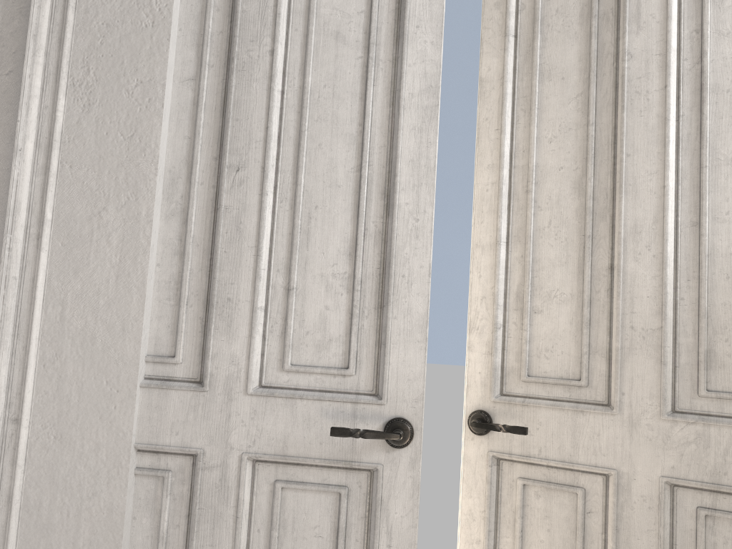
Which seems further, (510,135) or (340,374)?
(510,135)

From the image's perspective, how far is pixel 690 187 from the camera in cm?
180

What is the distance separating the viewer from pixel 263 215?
1.77 metres

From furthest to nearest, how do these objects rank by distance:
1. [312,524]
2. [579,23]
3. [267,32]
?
[579,23] > [267,32] > [312,524]

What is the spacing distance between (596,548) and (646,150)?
1.16 metres

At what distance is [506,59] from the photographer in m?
2.10

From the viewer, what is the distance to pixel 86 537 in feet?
5.63

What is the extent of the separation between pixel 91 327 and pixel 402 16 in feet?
4.07

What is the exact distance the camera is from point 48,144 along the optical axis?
1.85 m

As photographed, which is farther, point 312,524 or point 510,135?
point 510,135

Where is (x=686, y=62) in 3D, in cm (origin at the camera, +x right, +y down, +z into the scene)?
(93, -63, 185)

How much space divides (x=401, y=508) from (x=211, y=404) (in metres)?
0.58

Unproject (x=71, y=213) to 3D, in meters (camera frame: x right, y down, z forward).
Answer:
(-0.84, -0.19, 1.82)

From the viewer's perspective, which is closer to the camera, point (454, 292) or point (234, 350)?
point (234, 350)

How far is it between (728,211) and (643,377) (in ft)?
1.69

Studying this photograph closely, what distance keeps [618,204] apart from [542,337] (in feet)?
1.50

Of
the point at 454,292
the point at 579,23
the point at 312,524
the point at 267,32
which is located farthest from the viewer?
the point at 454,292

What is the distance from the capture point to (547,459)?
190cm

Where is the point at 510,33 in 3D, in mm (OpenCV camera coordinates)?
(481, -821, 2116)

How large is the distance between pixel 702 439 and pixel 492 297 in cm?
70

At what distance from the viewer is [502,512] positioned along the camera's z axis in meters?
1.96

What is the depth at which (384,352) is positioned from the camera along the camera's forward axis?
1700 millimetres

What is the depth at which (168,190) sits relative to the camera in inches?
72.3
